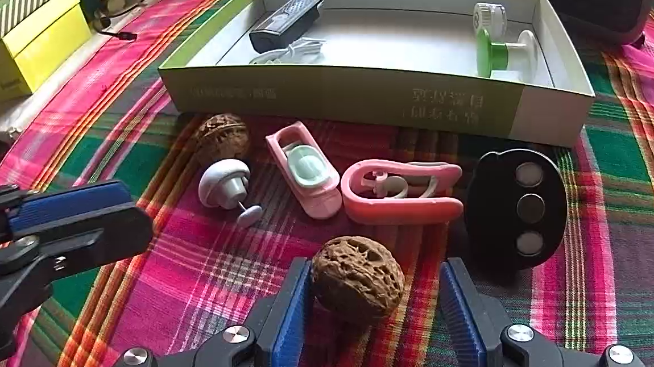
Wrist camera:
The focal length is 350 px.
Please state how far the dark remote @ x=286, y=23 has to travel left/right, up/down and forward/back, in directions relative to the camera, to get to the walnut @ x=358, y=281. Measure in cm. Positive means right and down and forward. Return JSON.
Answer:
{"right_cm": 5.6, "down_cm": 14.0, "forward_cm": -11.7}
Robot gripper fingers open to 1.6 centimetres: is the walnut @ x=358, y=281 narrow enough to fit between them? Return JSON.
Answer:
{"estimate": false}
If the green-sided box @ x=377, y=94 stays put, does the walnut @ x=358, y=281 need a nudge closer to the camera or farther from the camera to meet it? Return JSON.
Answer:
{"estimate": "farther"}
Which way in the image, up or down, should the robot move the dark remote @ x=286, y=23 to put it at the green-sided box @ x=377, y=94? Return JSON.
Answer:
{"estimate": "down"}
